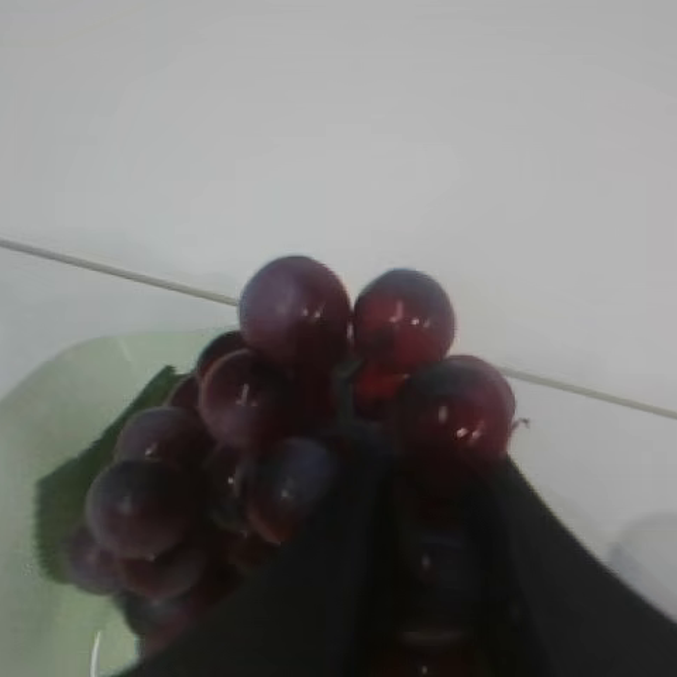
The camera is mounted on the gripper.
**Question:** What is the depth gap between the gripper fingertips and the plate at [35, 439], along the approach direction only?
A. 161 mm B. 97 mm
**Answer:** B

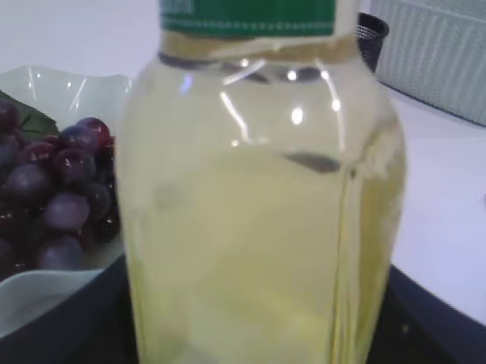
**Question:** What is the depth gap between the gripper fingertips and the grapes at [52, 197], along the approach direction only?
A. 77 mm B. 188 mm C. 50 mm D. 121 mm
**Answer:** C

